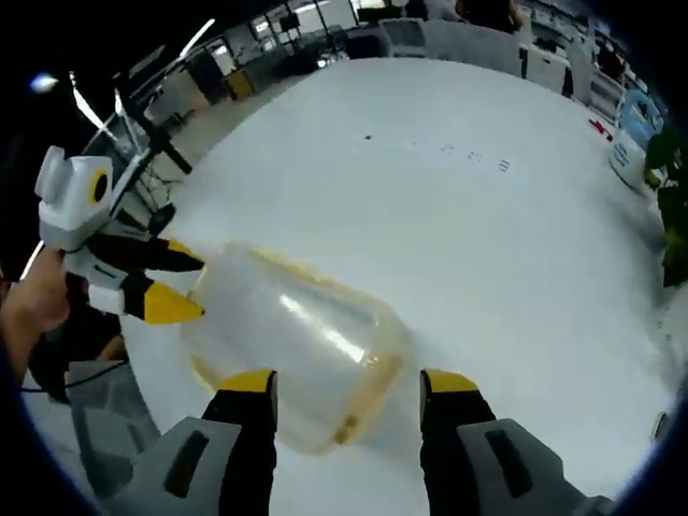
* **sensor-to-point (x=251, y=239) distance (inches):** 11.3
* **range point (x=258, y=146) to point (x=310, y=113) (inches):** 5.6
* **farther item, point (x=323, y=260) vs point (x=310, y=113):** point (x=310, y=113)
* **point (x=469, y=283) observed depth (inches):** 7.4
